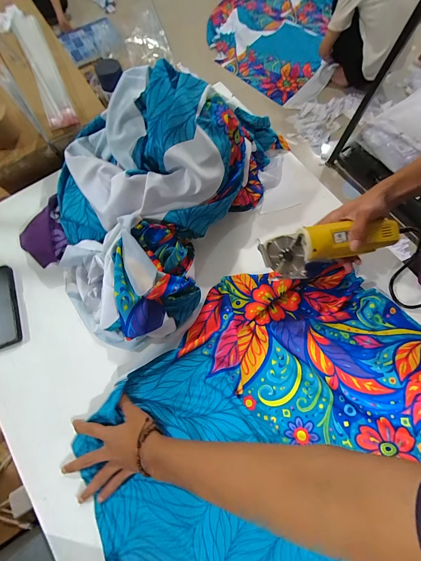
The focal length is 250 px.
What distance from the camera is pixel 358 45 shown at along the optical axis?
4.575 feet

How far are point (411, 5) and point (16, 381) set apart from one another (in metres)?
2.321

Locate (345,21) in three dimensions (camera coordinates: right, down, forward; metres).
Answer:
(0.715, -1.367, 1.326)

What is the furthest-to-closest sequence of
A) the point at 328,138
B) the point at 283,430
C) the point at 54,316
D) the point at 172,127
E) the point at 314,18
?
the point at 314,18 > the point at 328,138 > the point at 54,316 > the point at 283,430 > the point at 172,127

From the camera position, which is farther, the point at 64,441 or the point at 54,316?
the point at 54,316

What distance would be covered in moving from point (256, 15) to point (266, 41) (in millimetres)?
235

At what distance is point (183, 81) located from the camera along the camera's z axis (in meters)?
0.405

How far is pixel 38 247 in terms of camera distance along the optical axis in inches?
19.94

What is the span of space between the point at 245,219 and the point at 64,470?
56.9 centimetres

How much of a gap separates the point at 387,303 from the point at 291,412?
0.278m

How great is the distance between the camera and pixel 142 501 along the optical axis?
0.404 meters

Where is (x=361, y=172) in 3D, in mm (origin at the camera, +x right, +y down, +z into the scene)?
(908, -650, 1510)

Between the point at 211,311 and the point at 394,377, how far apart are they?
353 mm

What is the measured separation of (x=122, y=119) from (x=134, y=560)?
70.3cm

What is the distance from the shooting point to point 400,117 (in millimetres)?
1254

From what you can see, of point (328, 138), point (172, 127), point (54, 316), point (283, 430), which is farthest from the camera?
point (328, 138)

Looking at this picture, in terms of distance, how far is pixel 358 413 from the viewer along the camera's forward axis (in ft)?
1.418

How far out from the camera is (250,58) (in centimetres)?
173.6

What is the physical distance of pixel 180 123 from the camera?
0.399m

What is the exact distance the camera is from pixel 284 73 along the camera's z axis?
1.678 metres

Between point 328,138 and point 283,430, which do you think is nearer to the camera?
point 283,430

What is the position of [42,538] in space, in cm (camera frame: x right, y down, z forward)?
(-26.2, 40.2, 39.1)

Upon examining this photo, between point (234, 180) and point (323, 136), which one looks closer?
point (234, 180)
